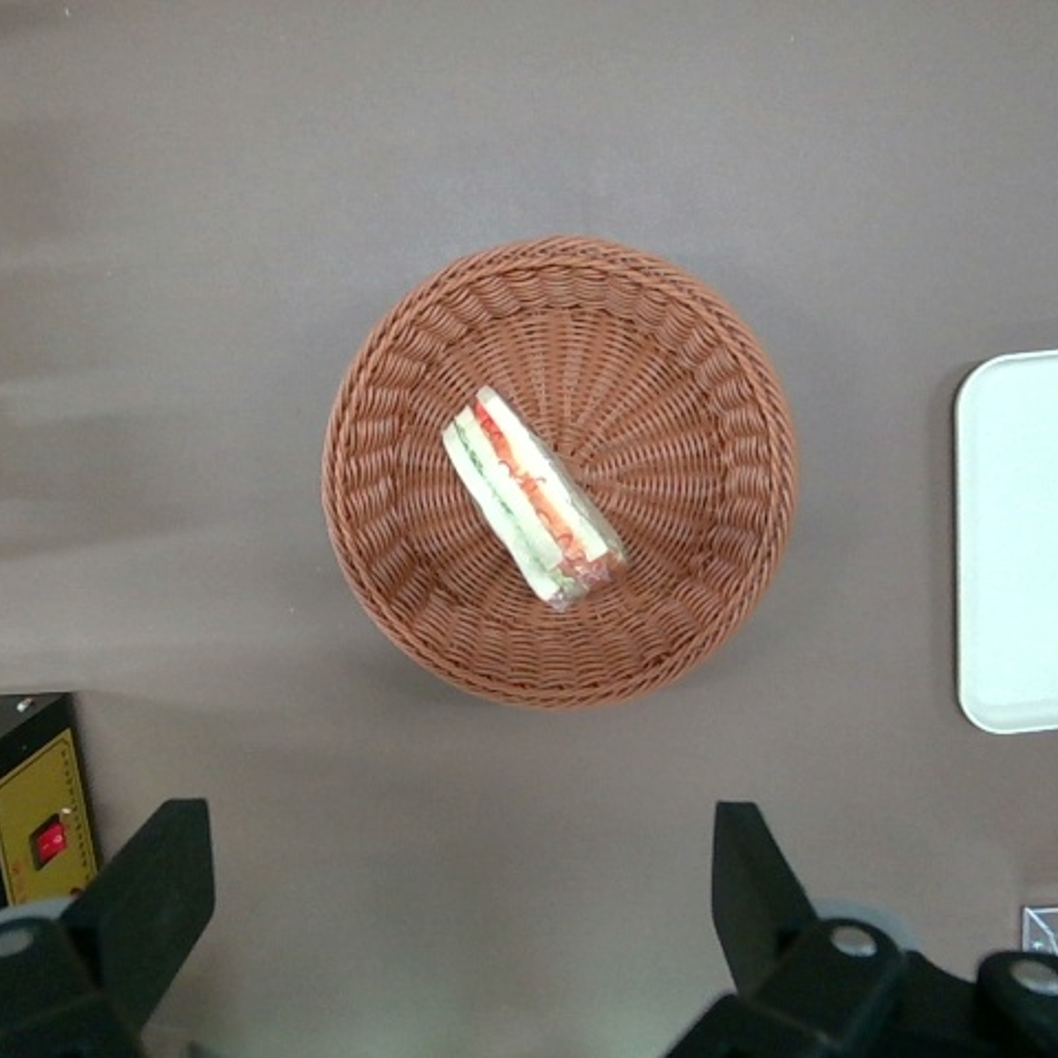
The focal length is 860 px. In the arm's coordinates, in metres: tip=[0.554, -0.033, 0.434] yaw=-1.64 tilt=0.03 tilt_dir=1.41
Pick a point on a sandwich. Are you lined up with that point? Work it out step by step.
Sandwich: pixel (534, 503)
Going straight down, the gripper lands at: (524, 539)
Offset right in the picture ≈ 0.006 m
Offset up in the picture ≈ 0.019 m
Picture right, in the arm's axes = (cos(yaw), sin(yaw)) = (cos(-1.64), sin(-1.64)) = (-0.069, -0.998)
Picture up, in the arm's axes = (-sin(yaw), cos(yaw)) = (0.998, -0.069)
Move = offset right · picture right + offset up · picture up = 0.006 · (-0.069, -0.998) + 0.019 · (0.998, -0.069) = (0.019, -0.007) m
Goal = tip + move = (0.554, -0.033) + (0.019, -0.007) = (0.573, -0.040) m
Length of the move = √(0.019² + (-0.007)²) = 0.02025 m
Lined up (within 0.02 m)? 0.02025 ≥ 0.02, so no
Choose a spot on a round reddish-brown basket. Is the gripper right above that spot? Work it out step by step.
Round reddish-brown basket: pixel (706, 355)
Going straight down, the gripper lands at: (524, 539)
Offset right in the picture ≈ 0.112 m
Offset up in the picture ≈ 0.104 m
Picture right, in the arm's axes = (cos(yaw), sin(yaw)) = (cos(-1.64), sin(-1.64)) = (-0.069, -0.998)
Picture up, in the arm's axes = (-sin(yaw), cos(yaw)) = (0.998, -0.069)
Move = offset right · picture right + offset up · picture up = 0.112 · (-0.069, -0.998) + 0.104 · (0.998, -0.069) = (0.096, -0.119) m
Goal = tip + move = (0.554, -0.033) + (0.096, -0.119) = (0.650, -0.152) m
Length of the move = √(0.096² + (-0.119)²) = 0.153 m
Lined up (within 0.02 m)? 0.153 ≥ 0.02, so no
